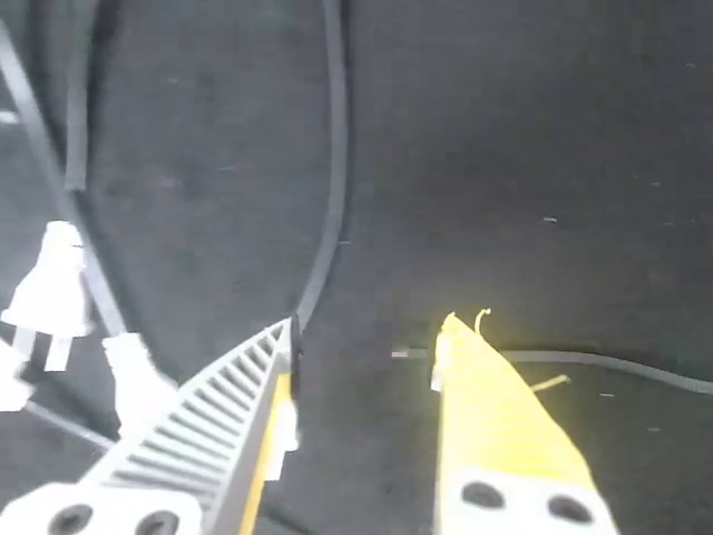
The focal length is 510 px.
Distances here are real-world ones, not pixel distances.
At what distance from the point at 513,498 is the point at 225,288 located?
128 mm

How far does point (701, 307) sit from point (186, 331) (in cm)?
18.5

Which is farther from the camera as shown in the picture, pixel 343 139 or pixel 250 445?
pixel 343 139

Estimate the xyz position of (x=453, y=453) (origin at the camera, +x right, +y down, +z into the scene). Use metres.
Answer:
(0.019, 0.033, 0.086)

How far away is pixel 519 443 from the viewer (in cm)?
8.6

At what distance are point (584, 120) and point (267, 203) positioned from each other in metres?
0.106

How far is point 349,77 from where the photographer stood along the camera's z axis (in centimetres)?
16.0

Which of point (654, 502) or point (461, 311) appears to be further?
point (654, 502)

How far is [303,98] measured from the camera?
162 mm

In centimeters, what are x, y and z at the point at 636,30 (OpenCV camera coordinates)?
(9.0, -7.0, 15.6)

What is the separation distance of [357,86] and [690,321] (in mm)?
145

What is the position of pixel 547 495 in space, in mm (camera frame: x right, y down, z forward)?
(29, 34, 73)

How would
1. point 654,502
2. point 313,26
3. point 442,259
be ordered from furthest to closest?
point 654,502 → point 442,259 → point 313,26

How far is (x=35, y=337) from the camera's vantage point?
0.187 m

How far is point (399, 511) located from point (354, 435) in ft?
0.132

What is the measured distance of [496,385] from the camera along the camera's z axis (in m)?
0.101

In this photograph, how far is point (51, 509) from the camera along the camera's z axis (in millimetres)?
68

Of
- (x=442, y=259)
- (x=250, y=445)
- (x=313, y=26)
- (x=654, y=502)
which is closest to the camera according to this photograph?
(x=250, y=445)

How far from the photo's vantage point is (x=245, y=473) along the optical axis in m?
0.085

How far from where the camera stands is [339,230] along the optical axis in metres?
0.172

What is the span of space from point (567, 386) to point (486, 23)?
0.131 meters

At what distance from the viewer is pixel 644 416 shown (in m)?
0.195
